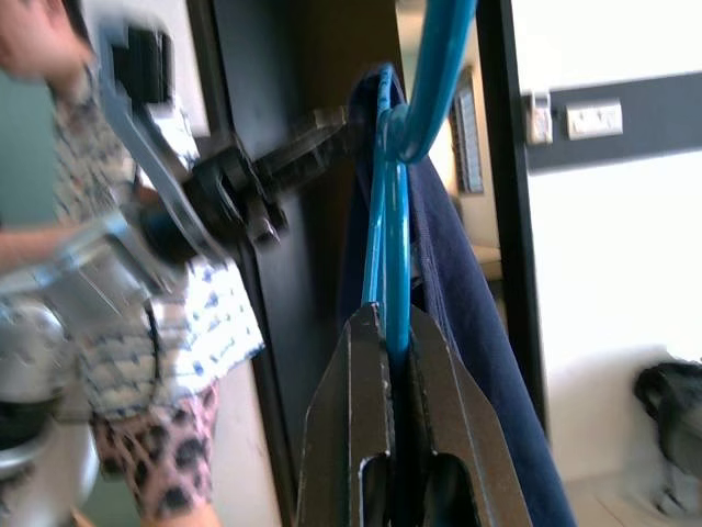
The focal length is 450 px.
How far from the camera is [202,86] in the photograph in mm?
1067

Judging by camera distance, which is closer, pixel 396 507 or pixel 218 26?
pixel 396 507

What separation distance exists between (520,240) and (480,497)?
1228 mm

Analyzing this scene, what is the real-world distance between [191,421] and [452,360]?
0.845 m

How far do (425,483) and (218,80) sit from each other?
117.4cm

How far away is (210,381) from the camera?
2.678 feet

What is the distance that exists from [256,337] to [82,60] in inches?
24.72

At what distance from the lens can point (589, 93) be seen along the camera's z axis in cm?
115.0

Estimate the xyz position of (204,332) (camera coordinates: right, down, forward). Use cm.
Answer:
(-26.9, 13.6, 81.4)

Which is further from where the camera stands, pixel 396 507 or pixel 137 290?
pixel 137 290

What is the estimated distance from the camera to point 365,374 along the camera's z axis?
73 millimetres

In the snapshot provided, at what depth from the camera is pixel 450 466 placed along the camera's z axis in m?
0.063

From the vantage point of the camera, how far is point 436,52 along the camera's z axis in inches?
2.48

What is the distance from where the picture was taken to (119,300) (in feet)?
0.870

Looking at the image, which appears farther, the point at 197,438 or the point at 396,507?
the point at 197,438

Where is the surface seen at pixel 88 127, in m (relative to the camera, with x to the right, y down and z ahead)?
(-0.492, -0.244, 0.827)

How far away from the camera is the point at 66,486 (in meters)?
0.968
